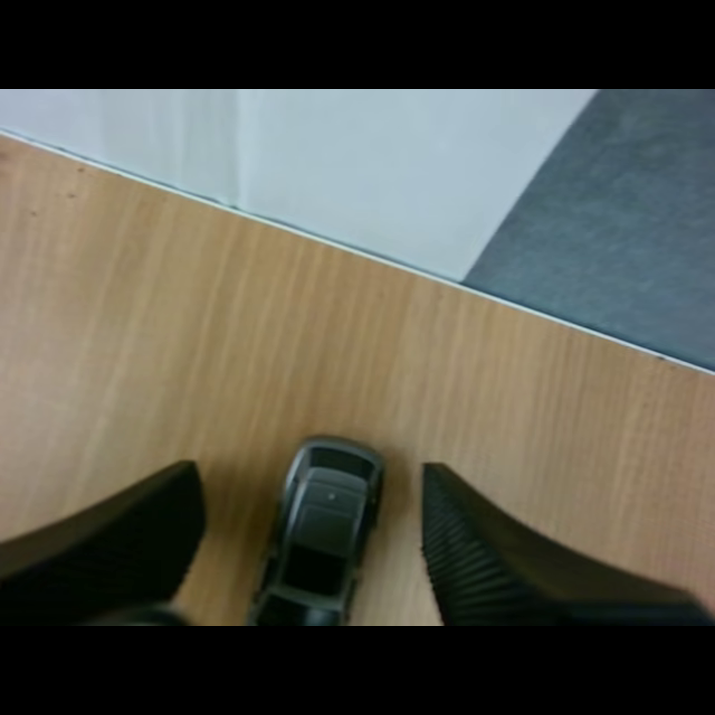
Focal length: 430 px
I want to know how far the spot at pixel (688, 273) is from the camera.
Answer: 11.8 centimetres.
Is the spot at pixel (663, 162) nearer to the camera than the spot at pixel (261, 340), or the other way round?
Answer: The spot at pixel (663, 162).
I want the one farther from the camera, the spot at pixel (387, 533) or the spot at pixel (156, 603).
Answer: The spot at pixel (387, 533).
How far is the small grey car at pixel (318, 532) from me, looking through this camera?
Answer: 10.6 centimetres.
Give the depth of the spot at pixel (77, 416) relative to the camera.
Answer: 12.0 centimetres.
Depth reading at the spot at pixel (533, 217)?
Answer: 11.6 centimetres.
